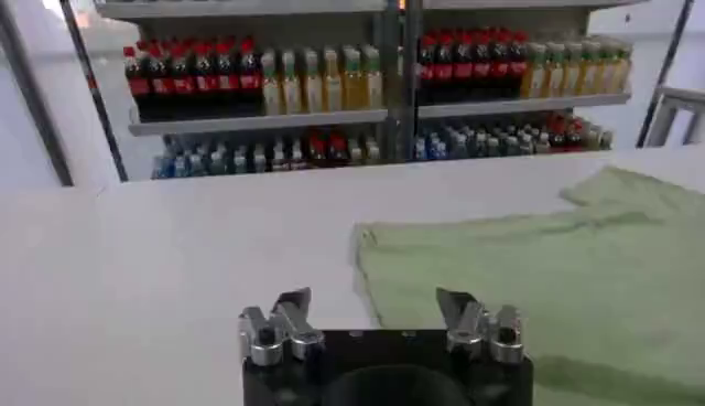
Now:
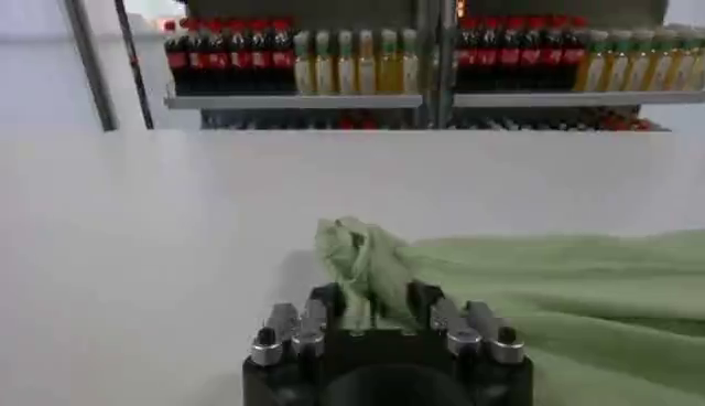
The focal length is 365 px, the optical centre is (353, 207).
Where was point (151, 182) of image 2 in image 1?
[185, 244]
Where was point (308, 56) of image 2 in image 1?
[276, 78]
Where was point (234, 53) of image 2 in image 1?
[200, 77]
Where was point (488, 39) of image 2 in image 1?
[444, 55]
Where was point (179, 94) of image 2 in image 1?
[143, 121]
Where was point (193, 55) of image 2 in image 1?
[156, 81]
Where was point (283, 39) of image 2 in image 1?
[250, 61]
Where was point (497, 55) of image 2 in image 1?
[452, 70]
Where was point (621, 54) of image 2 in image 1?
[557, 64]
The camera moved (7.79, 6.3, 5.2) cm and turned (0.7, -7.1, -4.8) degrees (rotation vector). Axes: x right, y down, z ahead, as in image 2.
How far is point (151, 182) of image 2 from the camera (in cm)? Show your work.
Match in image 1: (185, 244)
Lens distortion: small
With the camera's turn undone = (185, 244) rotated by (-0.7, 7.1, 4.8) degrees = (234, 235)
Shift in x = 234 − 151 = 83 px
Pixels from centre = 234 − 353 = -119 px
Depth = (focal length × move right − pixels from centre × move ahead) ÷ shift = (365 × 7.79 − (-119) × 5.2) ÷ 83 = (2843.35 − (-618.8)) ÷ 83 = 3462.15 ÷ 83 = 41.7 cm
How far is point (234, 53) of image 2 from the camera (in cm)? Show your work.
Match in image 1: (200, 77)
Lens distortion: small
With the camera's turn undone = (200, 77) rotated by (-0.7, 7.1, 4.8) degrees = (262, 77)
Shift in x = 262 − 234 = 28 px
Pixels from centre = 262 − 353 = -91 px
Depth = (focal length × move right − pixels from centre × move ahead) ÷ shift = (365 × 7.79 − (-91) × 5.2) ÷ 28 = (2843.35 − (-473.2)) ÷ 28 = 3316.55 ÷ 28 = 118.4 cm
